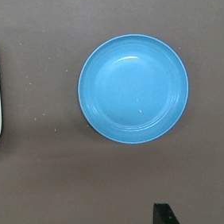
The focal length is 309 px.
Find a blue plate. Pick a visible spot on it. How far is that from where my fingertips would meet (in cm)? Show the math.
Where the fingertips would meet: at (63, 210), depth ≈ 16.4 cm
Blue plate: at (133, 87), depth ≈ 57.1 cm
Forward = object depth - fingertip depth = 57.1 - 16.4 = 40.7 cm
Right of the fingertips ≈ 10.3 cm
Down from the fingertips ≈ -7.5 cm
Straight-line distance = √(forward² + right² + down²) = √(40.7² + 10.3² + (-7.5)²) = 42.6 cm
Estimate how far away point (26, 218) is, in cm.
61.4
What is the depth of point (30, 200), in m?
0.609
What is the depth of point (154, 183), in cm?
60.0
